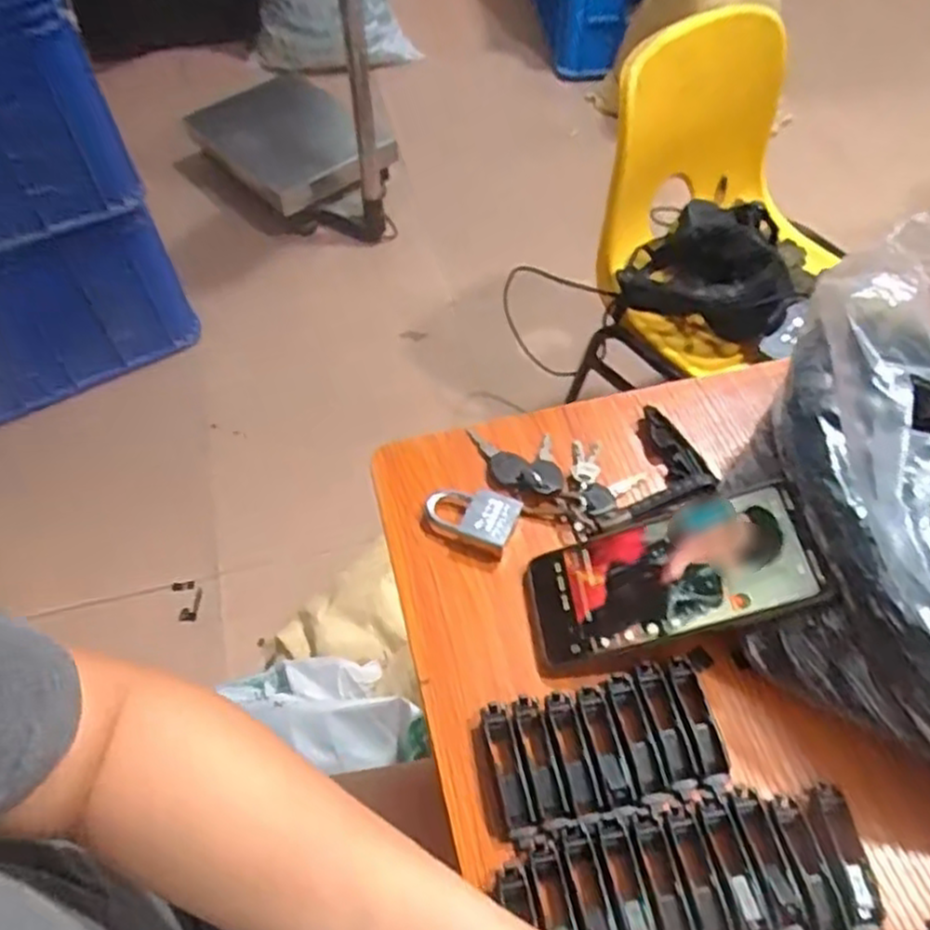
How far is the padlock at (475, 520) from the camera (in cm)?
49.3
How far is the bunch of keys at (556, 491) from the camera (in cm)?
51.2
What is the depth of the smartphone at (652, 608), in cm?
43.8
